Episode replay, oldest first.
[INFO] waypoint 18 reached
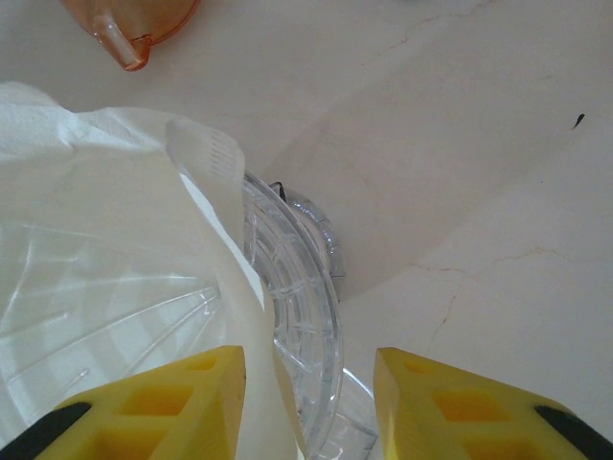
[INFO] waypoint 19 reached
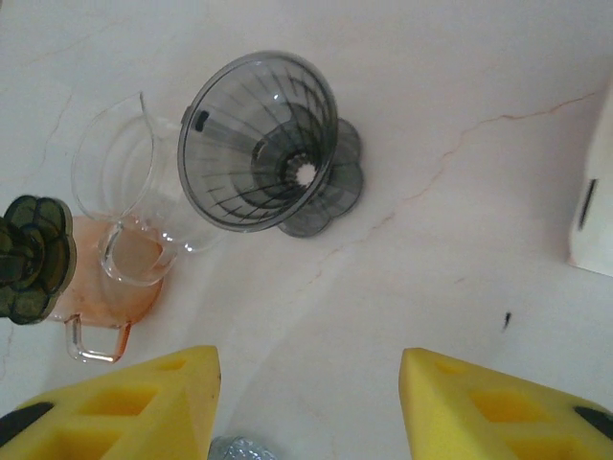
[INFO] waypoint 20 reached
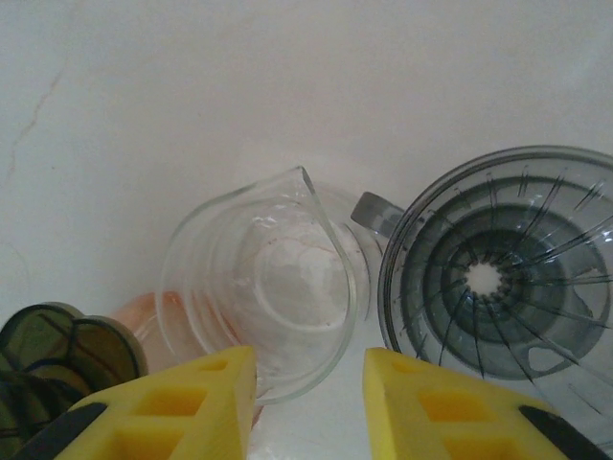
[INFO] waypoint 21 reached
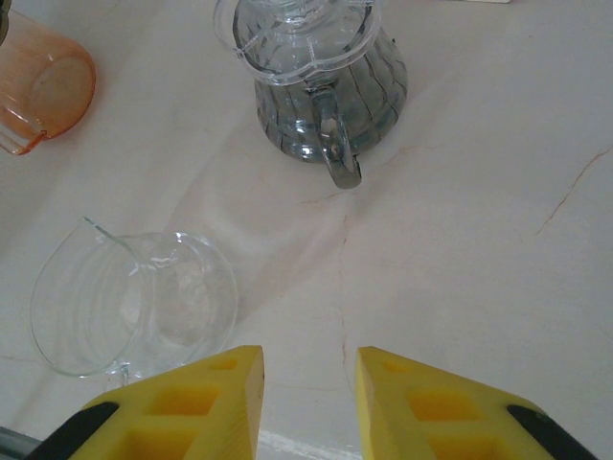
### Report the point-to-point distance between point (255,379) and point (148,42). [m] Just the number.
0.367

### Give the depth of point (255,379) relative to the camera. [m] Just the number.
0.083

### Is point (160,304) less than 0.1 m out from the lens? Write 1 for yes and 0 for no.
0

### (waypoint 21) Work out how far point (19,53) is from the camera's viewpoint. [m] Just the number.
0.380

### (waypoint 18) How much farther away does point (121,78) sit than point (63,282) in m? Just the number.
0.155

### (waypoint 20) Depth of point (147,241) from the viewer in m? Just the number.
0.256

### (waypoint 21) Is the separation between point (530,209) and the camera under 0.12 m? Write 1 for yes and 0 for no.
0

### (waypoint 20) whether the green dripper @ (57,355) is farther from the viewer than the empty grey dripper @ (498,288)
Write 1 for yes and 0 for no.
0

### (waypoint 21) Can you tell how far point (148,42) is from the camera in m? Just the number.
0.352

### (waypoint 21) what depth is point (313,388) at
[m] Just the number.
0.253

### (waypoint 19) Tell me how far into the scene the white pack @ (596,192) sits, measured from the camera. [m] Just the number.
0.181

